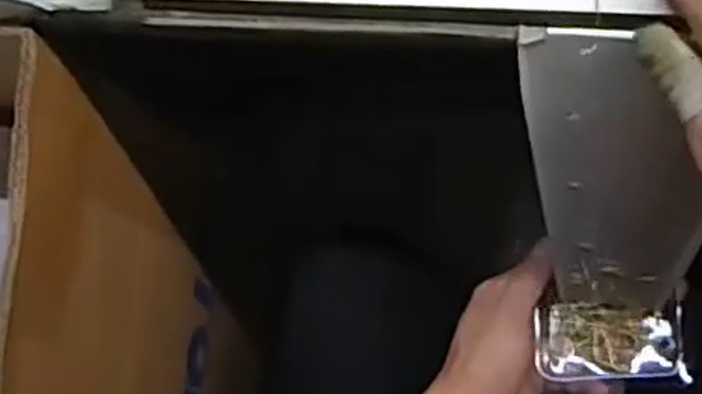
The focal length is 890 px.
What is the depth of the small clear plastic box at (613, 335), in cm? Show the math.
Edges: (535, 340), (684, 341)
Real size ≈ 8.4 cm
Apparent size = √((684 − 535)² + (341 − 340)²) = 149 px
Depth = focal length × real size / apparent size = 890 × 8.4 / 149 = 50.2 cm
